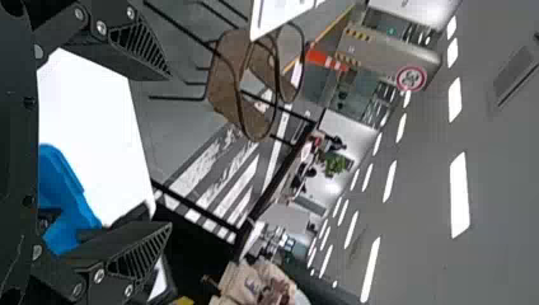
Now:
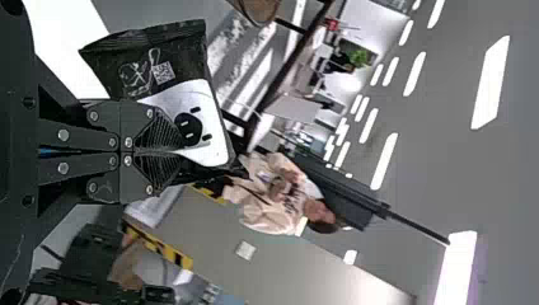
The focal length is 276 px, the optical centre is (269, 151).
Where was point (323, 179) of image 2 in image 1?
[311, 290]
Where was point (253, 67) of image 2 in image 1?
[241, 170]
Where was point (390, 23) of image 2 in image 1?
[363, 135]
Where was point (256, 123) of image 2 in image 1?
[250, 232]
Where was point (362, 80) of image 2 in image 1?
[342, 184]
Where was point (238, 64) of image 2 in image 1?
[227, 167]
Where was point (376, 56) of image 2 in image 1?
[353, 163]
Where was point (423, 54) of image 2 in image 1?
[395, 162]
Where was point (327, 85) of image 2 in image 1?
[307, 187]
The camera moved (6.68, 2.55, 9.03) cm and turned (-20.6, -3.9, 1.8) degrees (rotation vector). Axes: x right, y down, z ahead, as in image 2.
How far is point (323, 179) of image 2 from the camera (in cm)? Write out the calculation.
Match in image 1: (311, 290)
Lens distortion: small
Without the rotation = (311, 290) rotated by (20.6, 3.9, -1.8) degrees = (328, 180)
Parallax in x = 328 − 323 = 5 px, too small to triangulate
Depth by eye ≈ 192.5 cm
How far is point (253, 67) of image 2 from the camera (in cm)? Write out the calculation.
Match in image 1: (241, 170)
Lens distortion: small
Without the rotation = (241, 170) rotated by (20.6, 3.9, -1.8) degrees = (258, 69)
Parallax in x = 258 − 253 = 5 px, too small to triangulate
Depth by eye ≈ 414.5 cm
